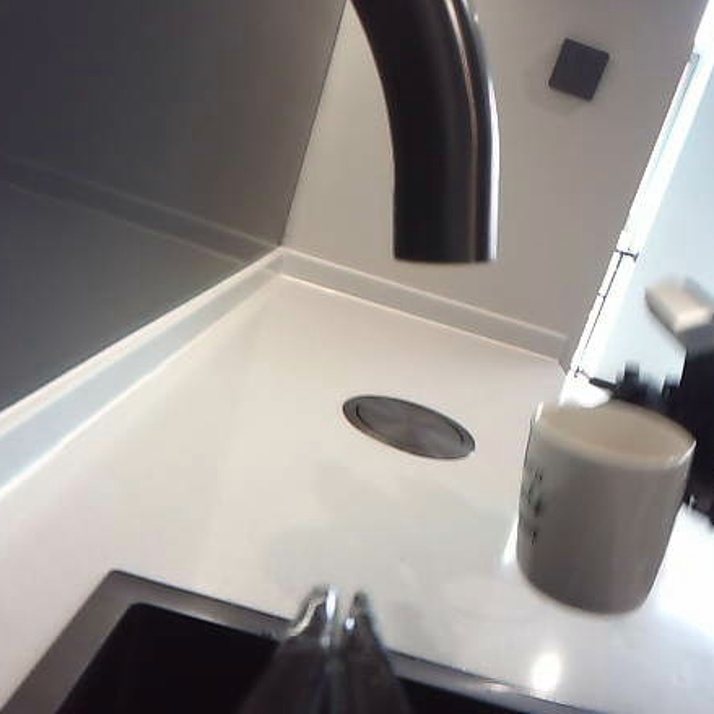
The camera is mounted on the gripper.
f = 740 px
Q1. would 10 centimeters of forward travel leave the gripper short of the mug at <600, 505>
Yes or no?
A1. yes

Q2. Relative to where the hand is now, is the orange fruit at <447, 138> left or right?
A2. This photo doesn't show any orange fruit.

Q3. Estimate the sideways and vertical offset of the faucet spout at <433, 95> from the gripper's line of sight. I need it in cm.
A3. 1.2 centimeters right, then 4.8 centimeters up

